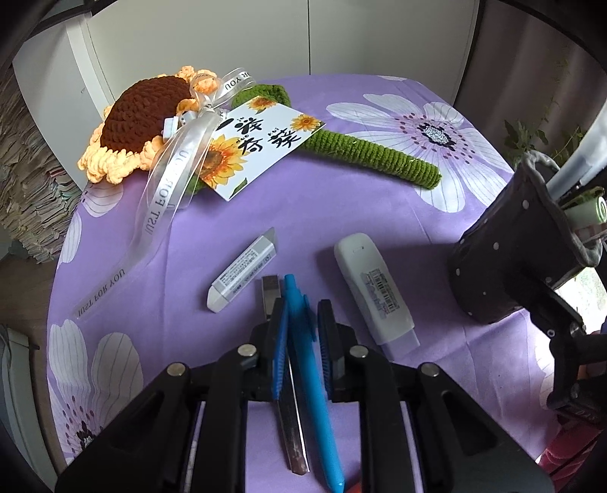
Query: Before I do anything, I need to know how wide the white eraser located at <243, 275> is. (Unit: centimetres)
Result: 1.6cm
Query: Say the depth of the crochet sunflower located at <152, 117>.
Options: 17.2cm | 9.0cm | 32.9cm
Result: 17.2cm
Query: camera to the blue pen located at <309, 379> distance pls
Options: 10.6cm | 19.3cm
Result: 10.6cm
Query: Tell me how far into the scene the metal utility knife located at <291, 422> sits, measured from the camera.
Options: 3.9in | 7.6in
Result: 3.9in
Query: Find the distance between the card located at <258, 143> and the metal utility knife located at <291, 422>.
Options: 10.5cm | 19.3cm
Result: 19.3cm
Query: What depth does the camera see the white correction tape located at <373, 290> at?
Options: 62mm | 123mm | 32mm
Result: 123mm
